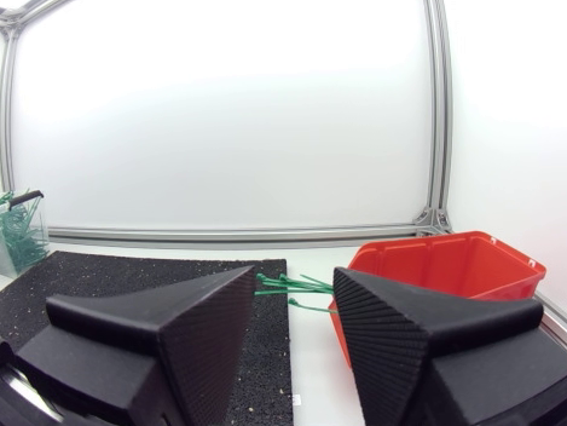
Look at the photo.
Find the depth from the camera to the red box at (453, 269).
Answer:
13.0 in.
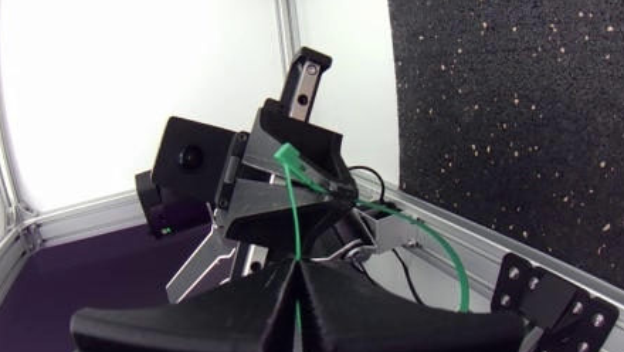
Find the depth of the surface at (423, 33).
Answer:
15.0 in.
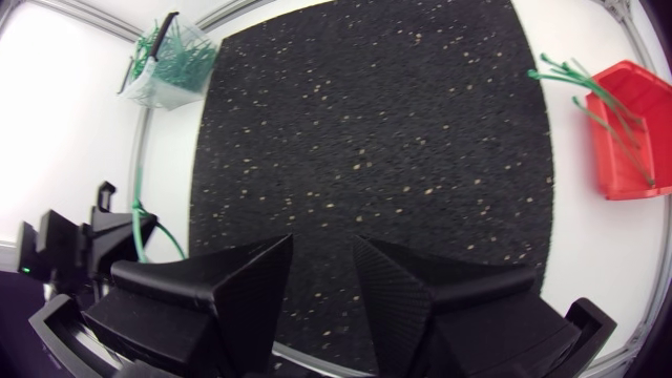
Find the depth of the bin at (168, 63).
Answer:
13.9 in.
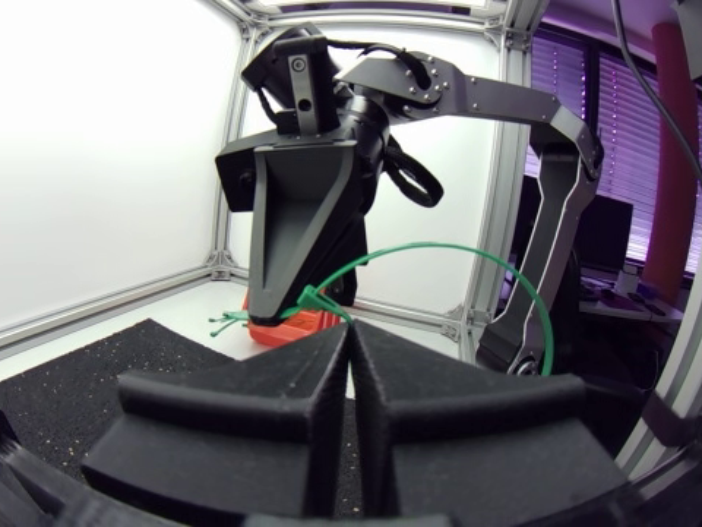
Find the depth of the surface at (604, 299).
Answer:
50.8 in.
